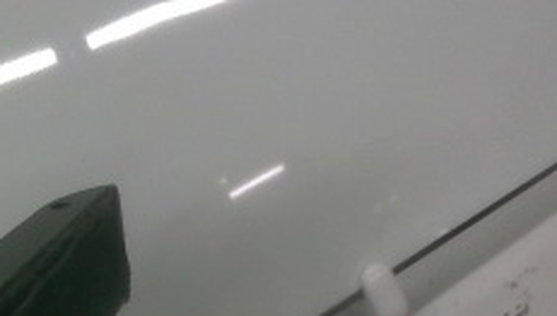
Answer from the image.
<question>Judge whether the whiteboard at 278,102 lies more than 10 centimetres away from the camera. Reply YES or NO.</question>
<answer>YES</answer>
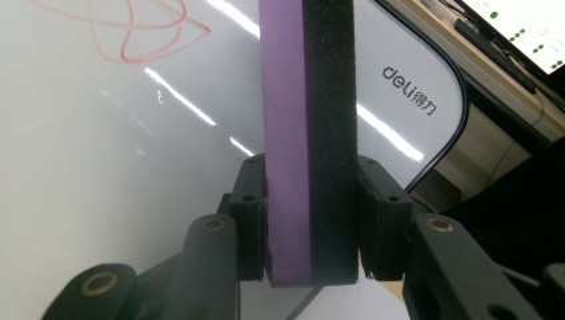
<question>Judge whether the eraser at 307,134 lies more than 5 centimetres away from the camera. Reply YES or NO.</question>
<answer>YES</answer>
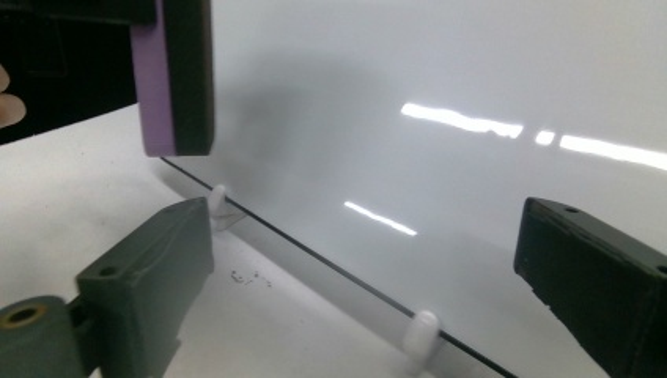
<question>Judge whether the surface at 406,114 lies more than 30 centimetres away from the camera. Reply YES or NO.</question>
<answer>NO</answer>
